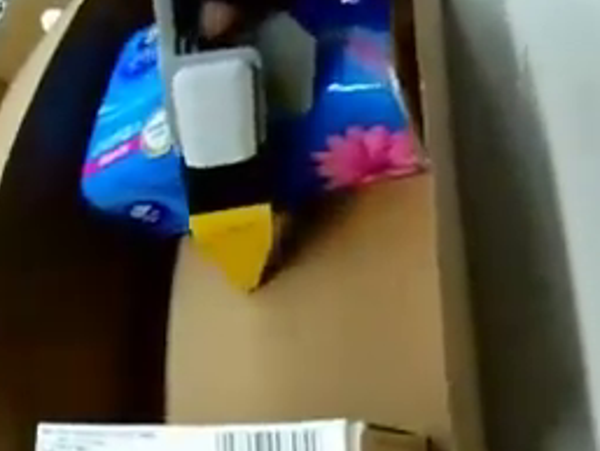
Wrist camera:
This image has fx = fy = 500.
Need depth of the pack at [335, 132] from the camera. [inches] Approximately 6.3 in.
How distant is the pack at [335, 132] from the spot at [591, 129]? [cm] Approximately 9.9 cm.
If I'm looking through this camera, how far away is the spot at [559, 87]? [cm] Approximately 17.8 cm.
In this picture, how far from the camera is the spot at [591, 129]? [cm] Approximately 16.4 cm.
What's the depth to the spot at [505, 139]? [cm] Approximately 17.8 cm.
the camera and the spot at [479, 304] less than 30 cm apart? Yes.
